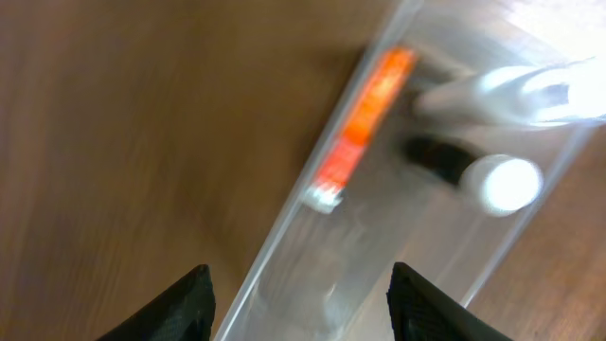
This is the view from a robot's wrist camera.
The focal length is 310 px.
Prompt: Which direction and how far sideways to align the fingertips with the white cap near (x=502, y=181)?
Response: Best guess: 4.4 inches to the right.

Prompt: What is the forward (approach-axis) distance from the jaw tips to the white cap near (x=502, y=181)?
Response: Estimated 3.2 inches.

